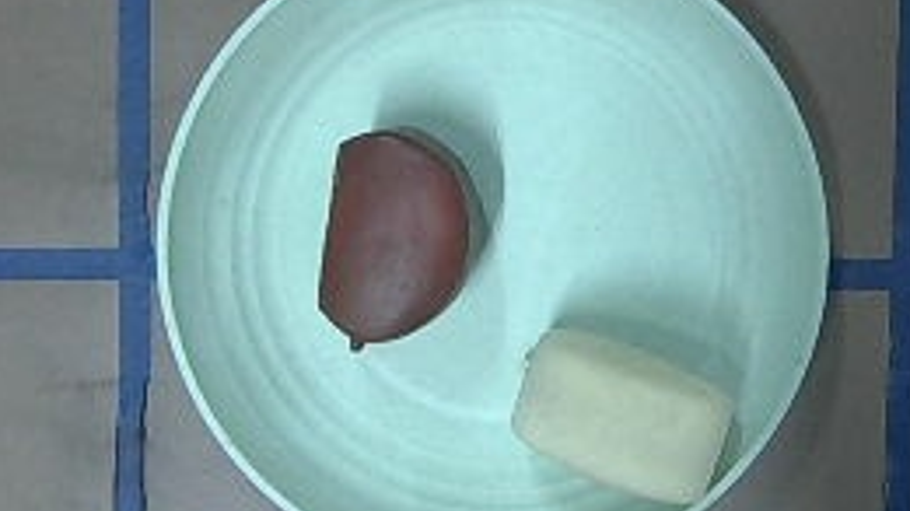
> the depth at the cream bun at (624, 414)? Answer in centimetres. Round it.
46 centimetres.
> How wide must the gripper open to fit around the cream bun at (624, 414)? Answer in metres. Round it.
0.04 metres.
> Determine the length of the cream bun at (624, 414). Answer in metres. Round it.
0.06 metres.
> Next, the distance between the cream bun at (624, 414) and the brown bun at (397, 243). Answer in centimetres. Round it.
8 centimetres.
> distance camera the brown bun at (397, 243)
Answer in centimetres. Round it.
47 centimetres.
